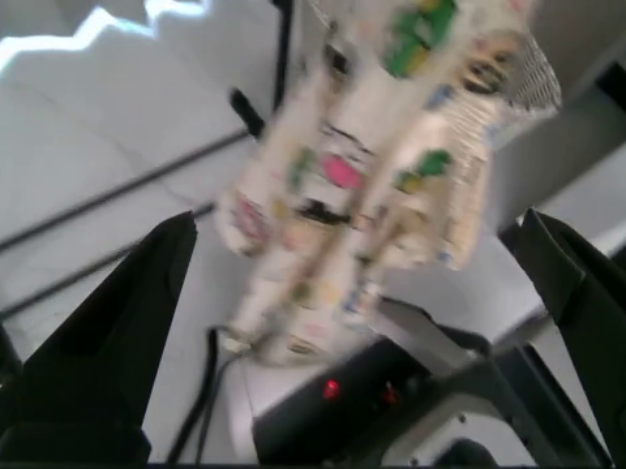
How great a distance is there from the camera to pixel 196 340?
887 millimetres

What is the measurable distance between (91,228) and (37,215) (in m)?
0.120

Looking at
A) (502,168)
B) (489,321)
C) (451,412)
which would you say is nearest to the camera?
(451,412)

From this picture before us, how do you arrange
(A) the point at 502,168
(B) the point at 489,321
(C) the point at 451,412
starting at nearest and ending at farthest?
(C) the point at 451,412
(B) the point at 489,321
(A) the point at 502,168

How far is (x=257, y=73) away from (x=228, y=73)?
80mm

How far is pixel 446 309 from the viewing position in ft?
3.292

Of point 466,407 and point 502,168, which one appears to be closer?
point 466,407

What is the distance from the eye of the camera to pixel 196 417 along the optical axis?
82.8cm

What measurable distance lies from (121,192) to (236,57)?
51.5 cm

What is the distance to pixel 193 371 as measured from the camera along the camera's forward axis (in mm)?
862

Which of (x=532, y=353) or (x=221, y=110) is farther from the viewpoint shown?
(x=221, y=110)

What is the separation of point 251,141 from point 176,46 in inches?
14.63

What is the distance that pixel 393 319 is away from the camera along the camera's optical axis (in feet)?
2.313

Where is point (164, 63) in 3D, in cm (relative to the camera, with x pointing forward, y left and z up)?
(116.7, 40.3, 46.9)

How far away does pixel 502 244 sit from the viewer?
1107mm

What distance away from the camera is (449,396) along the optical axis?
1.302 ft

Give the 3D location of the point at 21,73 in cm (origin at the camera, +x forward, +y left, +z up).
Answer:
(107.3, 72.7, 40.3)

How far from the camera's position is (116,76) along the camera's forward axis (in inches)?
44.20

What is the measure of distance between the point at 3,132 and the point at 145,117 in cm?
31.6

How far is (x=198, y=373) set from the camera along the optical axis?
0.863m

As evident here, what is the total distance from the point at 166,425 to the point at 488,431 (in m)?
0.650

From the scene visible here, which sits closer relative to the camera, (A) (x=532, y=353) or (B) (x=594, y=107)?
(A) (x=532, y=353)

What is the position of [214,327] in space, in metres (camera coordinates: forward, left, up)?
(0.899, 0.206, -0.197)
